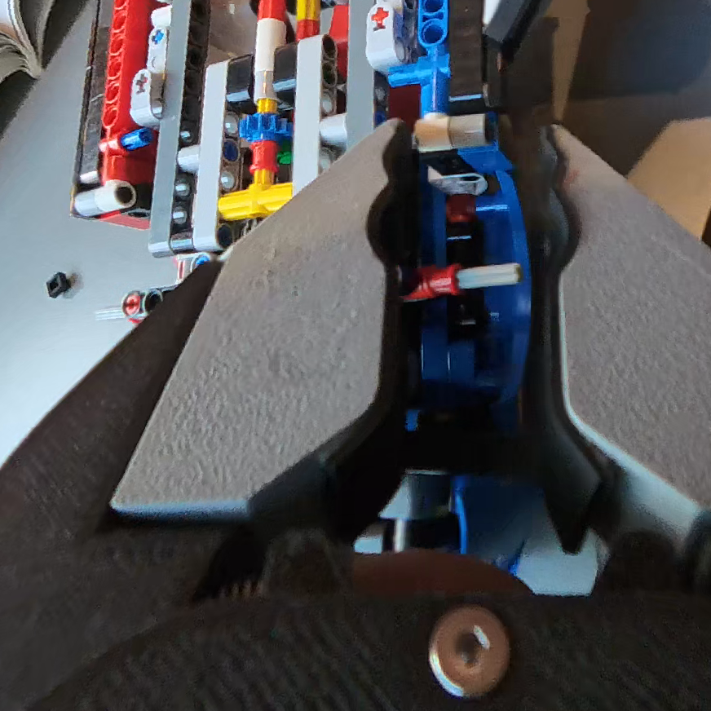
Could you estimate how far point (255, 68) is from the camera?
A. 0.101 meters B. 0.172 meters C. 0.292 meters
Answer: B
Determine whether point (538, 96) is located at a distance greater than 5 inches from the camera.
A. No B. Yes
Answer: B
